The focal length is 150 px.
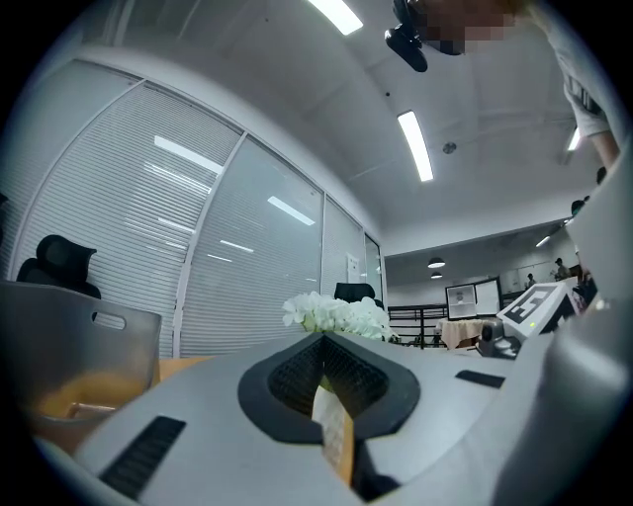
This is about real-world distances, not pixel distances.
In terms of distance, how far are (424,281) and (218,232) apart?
725.3cm

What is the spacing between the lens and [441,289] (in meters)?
5.266

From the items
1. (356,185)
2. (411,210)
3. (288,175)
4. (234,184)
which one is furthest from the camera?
(411,210)

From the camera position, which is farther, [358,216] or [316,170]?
[358,216]

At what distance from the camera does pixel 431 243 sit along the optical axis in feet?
8.516

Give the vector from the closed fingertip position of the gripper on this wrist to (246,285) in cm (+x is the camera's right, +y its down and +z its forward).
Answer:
(-46.6, 14.3, 77.1)

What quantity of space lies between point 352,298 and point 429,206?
3.071 metres

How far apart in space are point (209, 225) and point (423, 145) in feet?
7.693

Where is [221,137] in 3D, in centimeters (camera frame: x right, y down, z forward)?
(-75.7, -90.2, 85.3)

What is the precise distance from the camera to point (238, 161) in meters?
0.958

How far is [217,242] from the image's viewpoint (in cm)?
78.5

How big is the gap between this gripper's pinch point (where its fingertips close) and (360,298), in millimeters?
1161

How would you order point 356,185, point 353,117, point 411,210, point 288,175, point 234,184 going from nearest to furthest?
1. point 234,184
2. point 288,175
3. point 353,117
4. point 356,185
5. point 411,210

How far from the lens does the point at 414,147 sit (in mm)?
1431

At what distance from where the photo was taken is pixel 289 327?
1049 millimetres

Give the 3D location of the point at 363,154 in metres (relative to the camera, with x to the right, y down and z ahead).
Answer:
(0.805, -1.814, 2.358)

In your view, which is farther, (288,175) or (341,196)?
(341,196)

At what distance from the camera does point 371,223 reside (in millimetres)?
2894

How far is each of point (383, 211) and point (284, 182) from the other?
9.659 feet

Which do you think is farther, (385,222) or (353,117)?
(385,222)

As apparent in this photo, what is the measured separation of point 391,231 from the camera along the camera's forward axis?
10.577 ft

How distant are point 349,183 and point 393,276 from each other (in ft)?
15.707

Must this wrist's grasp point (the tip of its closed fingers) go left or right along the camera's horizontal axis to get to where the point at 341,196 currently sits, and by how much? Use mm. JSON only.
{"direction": "right", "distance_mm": 329}

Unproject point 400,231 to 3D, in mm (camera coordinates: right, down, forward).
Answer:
(1817, -506, 3092)

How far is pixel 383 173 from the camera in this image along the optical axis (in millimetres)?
2606

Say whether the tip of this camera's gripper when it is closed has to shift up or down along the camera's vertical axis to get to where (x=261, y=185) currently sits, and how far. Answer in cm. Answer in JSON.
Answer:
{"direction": "up", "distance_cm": 61.0}

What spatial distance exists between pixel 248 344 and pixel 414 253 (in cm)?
328.0
